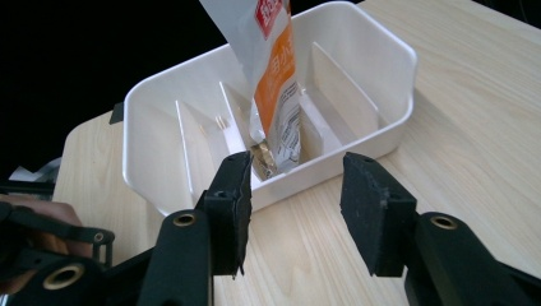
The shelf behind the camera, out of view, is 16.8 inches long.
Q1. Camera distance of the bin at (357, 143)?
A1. 21.4 cm.

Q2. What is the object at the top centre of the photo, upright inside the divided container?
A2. It is a printed snack or food packet.

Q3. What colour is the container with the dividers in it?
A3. The container is white.

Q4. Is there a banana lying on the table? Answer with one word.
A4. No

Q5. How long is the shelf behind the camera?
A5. 16.8 inches

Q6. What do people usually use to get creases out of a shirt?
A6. An iron

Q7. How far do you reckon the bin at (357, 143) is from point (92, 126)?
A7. 39.3 cm.

